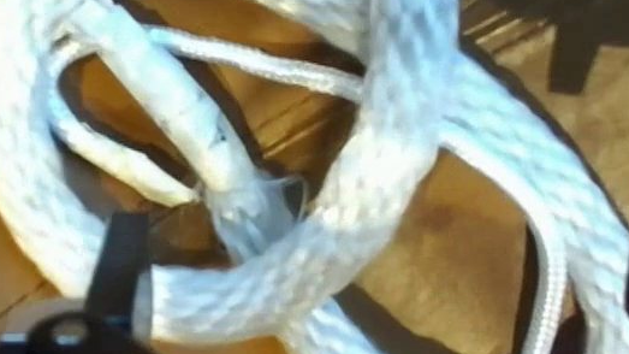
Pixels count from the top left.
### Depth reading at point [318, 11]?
19.4 cm.

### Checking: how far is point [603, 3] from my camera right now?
19.7 cm.

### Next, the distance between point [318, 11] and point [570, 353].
10.3 cm.

